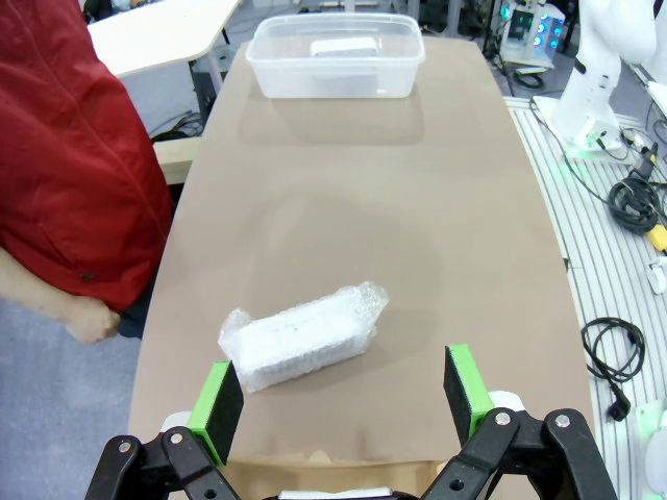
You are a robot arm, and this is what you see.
depth to the spot at [415, 25]	655 mm.
depth to the spot at [561, 340]	439 mm.
depth to the spot at [285, 47]	750 mm.
